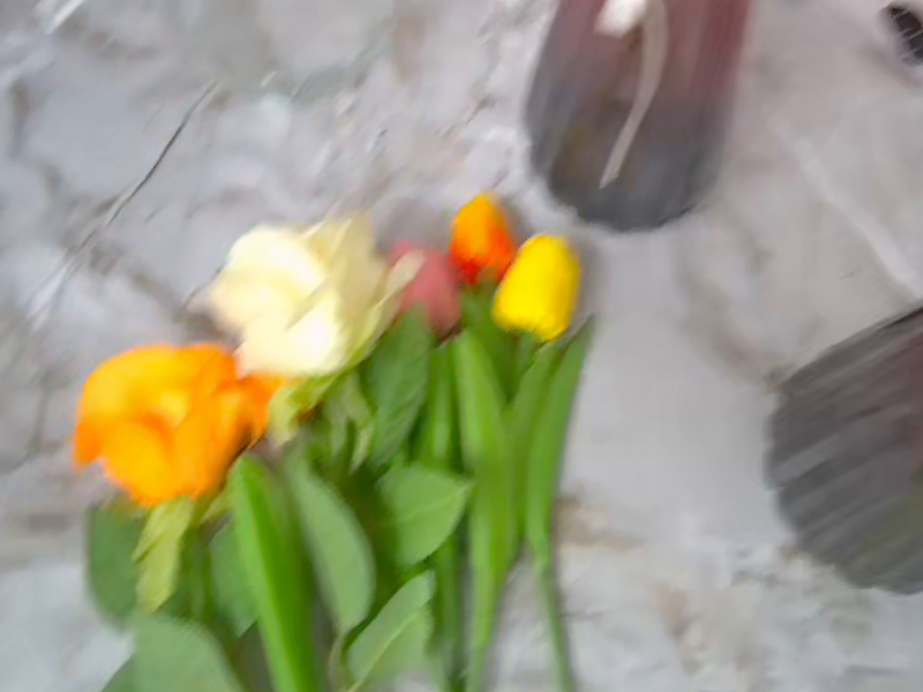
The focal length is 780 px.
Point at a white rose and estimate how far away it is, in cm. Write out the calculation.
Location: (304, 294)
Edge pixels: (241, 363), (366, 224)
Size in pixels = √((366 − 241)² + (363 − 224)²) = 187 px
True size ≈ 6.7 cm
Depth = focal length × true size / size in pixels = 780 × 6.7 / 187 = 27.9 cm
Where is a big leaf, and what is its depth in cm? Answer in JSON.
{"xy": [188, 684], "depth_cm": 28.2}
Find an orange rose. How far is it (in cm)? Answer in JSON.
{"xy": [173, 414], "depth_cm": 29.4}
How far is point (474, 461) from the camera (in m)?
0.308
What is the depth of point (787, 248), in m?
0.407
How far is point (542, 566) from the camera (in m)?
0.326
